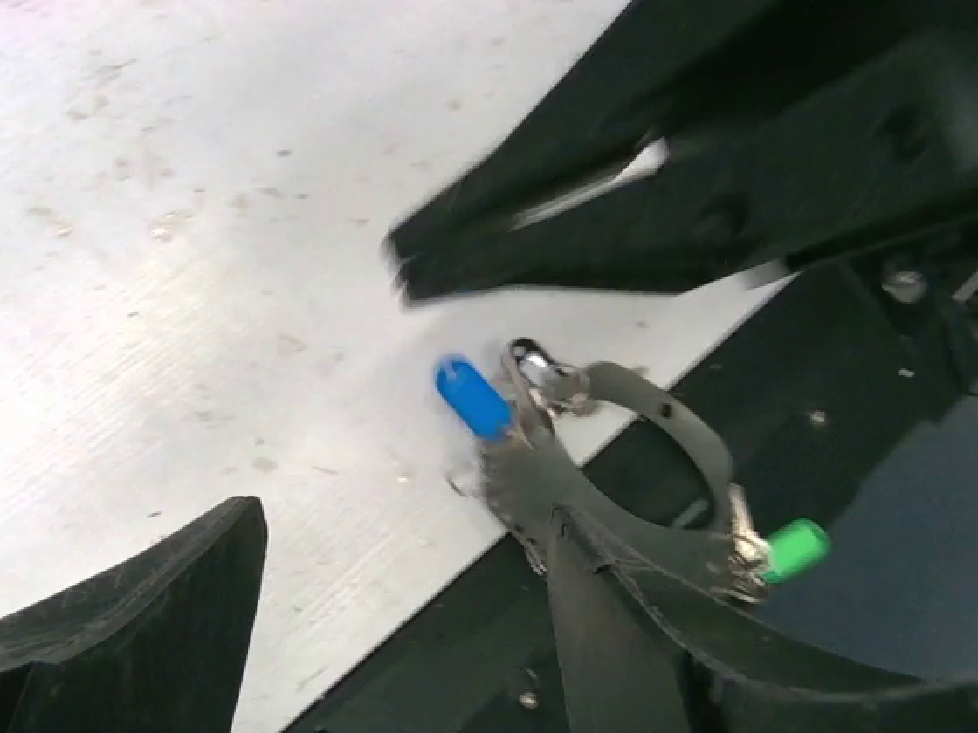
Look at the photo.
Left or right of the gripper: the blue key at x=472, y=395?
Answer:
right
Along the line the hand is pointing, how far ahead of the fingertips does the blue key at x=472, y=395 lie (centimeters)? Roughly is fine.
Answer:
17 cm
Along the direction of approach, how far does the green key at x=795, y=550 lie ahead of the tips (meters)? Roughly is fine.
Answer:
0.14 m
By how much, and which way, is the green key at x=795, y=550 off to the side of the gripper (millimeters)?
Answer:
right: 216 mm
